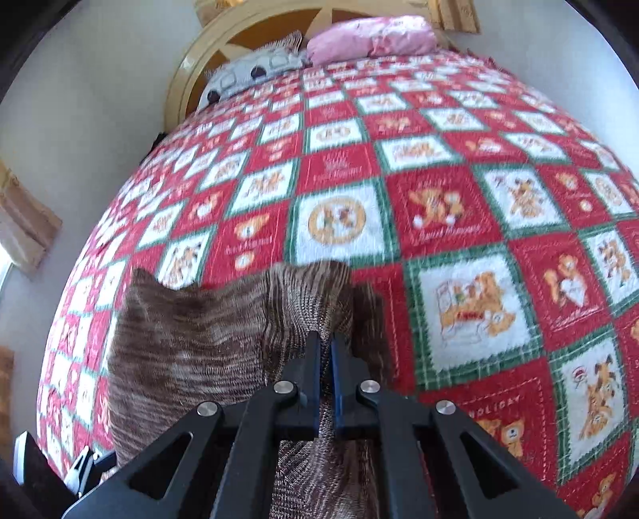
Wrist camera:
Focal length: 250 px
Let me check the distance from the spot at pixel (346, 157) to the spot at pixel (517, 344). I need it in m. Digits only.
0.253
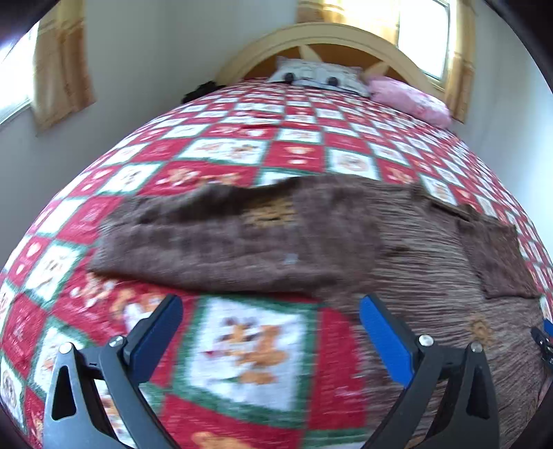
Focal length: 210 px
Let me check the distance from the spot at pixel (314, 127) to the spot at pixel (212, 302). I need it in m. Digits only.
0.425
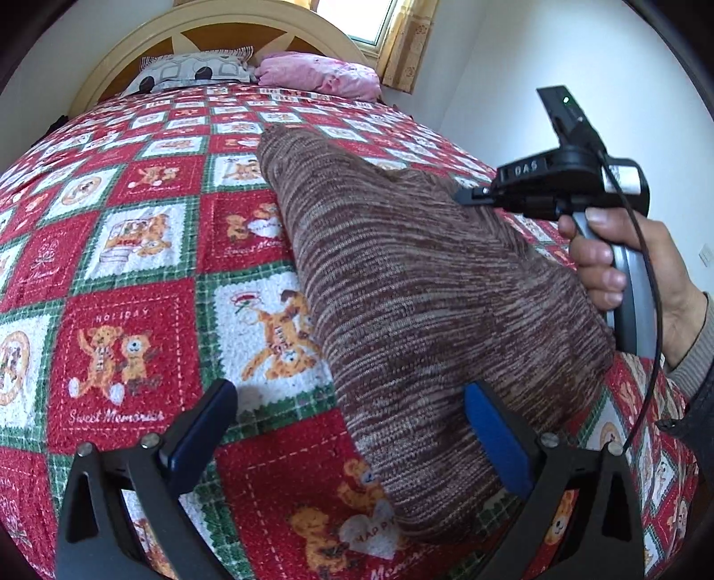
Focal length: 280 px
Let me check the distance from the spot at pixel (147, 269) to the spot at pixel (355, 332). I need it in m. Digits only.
0.132
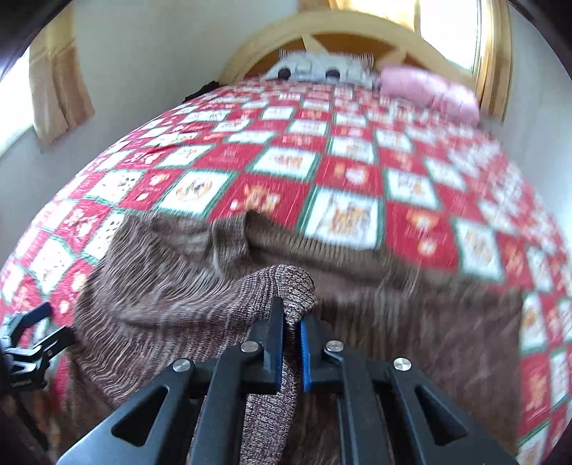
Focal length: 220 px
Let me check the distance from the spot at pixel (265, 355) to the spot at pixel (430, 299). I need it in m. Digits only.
0.150
